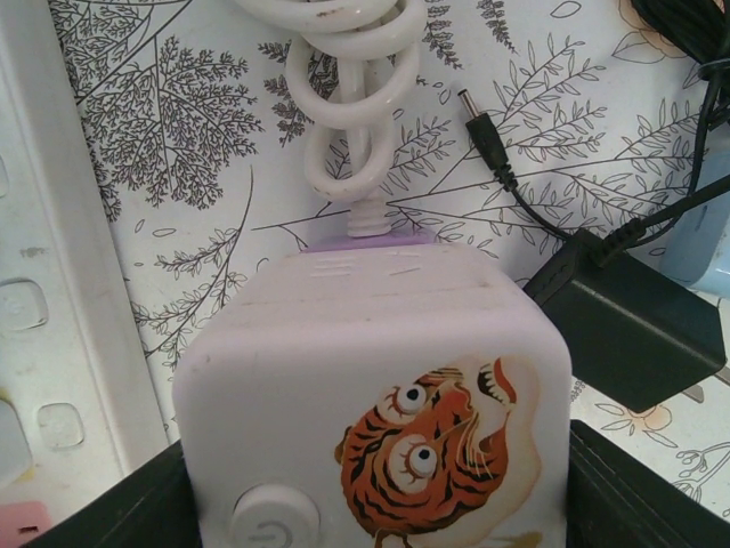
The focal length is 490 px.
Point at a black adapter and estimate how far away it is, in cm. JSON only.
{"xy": [641, 331], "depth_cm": 13.3}
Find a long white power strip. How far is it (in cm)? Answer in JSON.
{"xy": [70, 371], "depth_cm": 15.8}
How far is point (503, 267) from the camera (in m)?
0.170
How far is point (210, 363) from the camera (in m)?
0.068
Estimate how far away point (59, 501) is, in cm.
16.6
